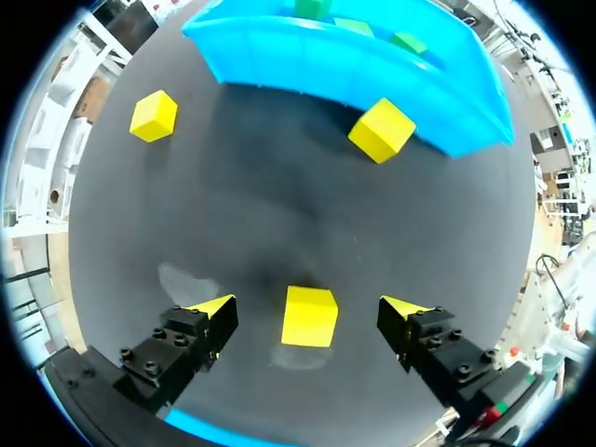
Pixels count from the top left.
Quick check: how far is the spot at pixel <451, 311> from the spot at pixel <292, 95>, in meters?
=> 0.245
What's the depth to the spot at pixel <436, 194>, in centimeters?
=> 13.8
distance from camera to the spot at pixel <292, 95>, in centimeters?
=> 12.8
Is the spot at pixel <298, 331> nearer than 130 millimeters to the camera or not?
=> Yes.
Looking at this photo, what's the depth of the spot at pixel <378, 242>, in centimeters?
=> 13.6
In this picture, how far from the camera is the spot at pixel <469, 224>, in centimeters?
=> 14.2
